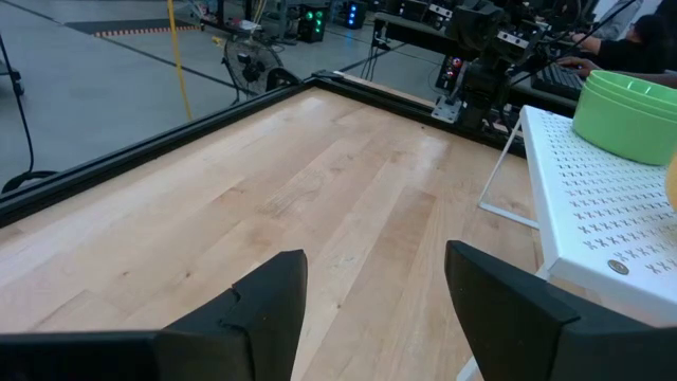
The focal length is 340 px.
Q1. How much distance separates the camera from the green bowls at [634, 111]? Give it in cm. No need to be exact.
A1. About 33 cm

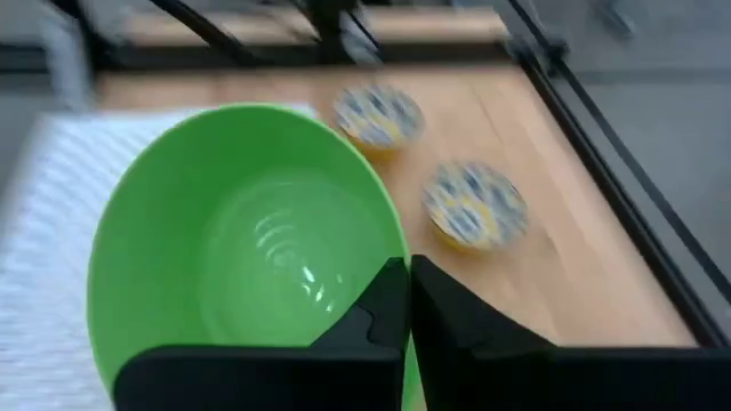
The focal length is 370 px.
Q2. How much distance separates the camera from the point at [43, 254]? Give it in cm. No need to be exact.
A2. About 43 cm

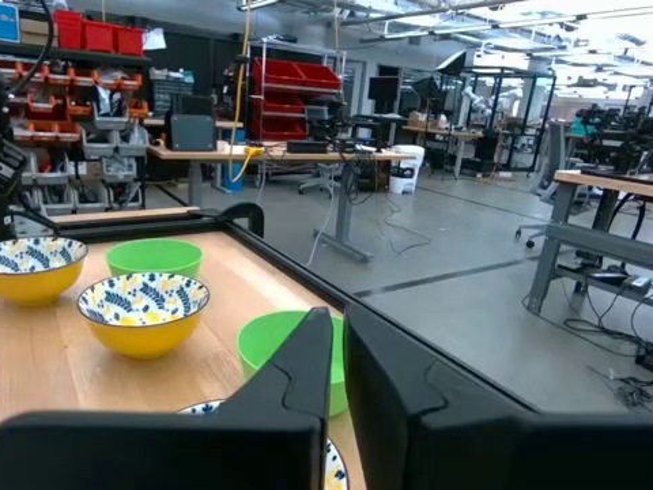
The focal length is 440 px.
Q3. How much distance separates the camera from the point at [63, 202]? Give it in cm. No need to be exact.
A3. About 232 cm

